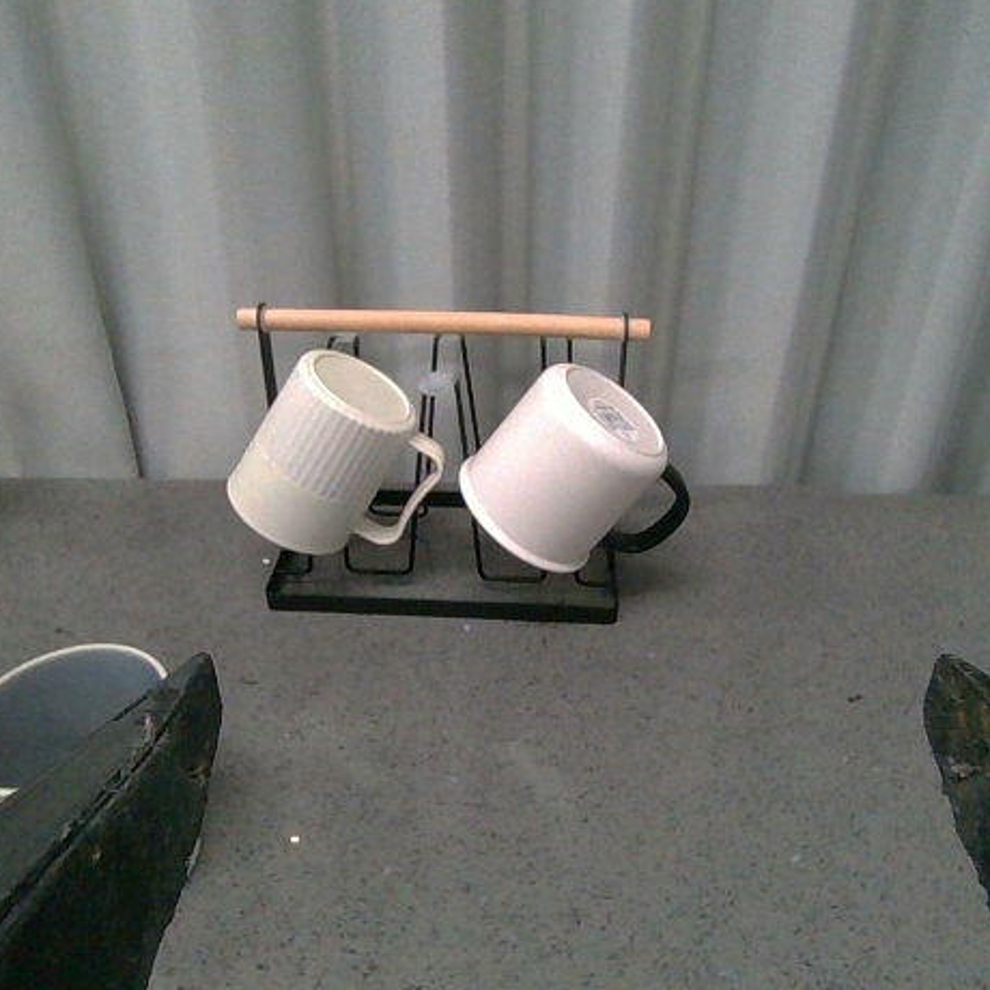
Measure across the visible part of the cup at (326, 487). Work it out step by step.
Physical size ≈ 11.4 cm
Endpoints: (289, 547), (393, 381)
Apparent size = sqrt((393 - 289)^2 + (547 - 381)^2) = 196 px
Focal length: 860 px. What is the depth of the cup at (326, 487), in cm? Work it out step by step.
Distance from the camera = focal length * physical size / apparent size = 860 * 11.4 / 196 = 50.0 cm
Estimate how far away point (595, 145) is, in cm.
58.0
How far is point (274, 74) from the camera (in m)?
0.546
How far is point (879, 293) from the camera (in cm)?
65.2
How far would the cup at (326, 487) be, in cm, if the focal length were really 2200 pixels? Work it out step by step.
Distance from the camera = focal length * physical size / apparent size = 2200 * 11.4 / 196 = 128.0 cm
